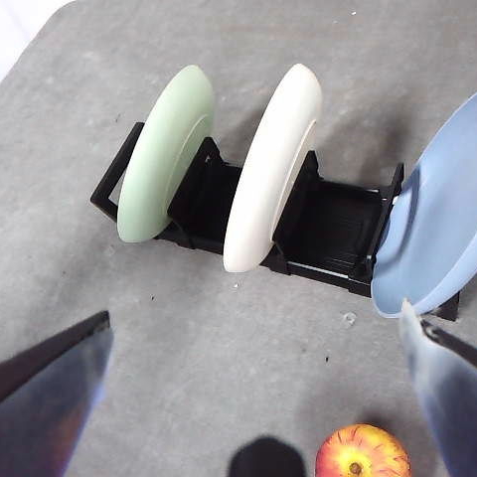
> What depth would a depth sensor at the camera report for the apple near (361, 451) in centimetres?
32.6cm or so.
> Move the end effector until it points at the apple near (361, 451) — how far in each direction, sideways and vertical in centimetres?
The offset is 7.3cm right and 19.1cm down.
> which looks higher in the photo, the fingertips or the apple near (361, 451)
The fingertips are higher in the photo.
